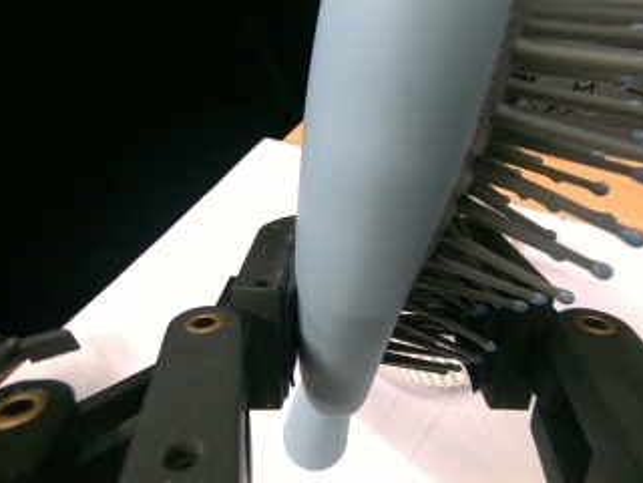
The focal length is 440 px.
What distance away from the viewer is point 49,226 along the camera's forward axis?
0.988 meters

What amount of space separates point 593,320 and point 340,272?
46mm

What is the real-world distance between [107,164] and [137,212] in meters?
0.139

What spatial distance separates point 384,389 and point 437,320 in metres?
0.233

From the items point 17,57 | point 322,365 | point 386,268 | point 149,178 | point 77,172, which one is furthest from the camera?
point 149,178

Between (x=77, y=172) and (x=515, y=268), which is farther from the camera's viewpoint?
(x=77, y=172)

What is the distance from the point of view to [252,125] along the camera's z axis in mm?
1347

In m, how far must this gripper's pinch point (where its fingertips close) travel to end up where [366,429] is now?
0.217

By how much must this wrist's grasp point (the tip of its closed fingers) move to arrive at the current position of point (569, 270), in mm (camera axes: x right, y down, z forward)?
(167, 13, 197)

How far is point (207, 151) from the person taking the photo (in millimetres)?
1248

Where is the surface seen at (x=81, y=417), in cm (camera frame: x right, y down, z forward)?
(-3.4, 2.5, 6.3)

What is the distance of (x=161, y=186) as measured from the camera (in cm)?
116.0

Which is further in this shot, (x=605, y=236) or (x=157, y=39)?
(x=157, y=39)

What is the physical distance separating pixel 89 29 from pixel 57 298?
0.605m

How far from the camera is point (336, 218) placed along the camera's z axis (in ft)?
0.198

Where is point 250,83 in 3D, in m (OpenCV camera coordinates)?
(-0.210, -0.469, 1.302)

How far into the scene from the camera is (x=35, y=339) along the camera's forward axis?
36.5 cm

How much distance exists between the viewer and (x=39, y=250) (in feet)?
3.220

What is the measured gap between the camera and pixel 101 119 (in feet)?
3.338

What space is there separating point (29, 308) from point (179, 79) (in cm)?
65.1

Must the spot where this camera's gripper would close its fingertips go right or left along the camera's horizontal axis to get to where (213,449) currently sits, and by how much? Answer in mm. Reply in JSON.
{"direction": "left", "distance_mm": 26}

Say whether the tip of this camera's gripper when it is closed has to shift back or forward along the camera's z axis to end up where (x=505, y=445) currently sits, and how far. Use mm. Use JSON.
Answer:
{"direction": "forward", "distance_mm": 141}

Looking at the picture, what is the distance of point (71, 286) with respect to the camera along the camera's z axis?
3.413ft

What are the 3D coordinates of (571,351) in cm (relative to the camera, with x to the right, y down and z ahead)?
(4.0, 1.7, 6.7)

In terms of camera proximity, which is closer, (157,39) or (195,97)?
(157,39)

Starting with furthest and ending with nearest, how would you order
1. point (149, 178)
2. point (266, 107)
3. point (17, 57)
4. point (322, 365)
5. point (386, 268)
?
point (266, 107) → point (149, 178) → point (17, 57) → point (322, 365) → point (386, 268)

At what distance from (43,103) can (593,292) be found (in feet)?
3.452
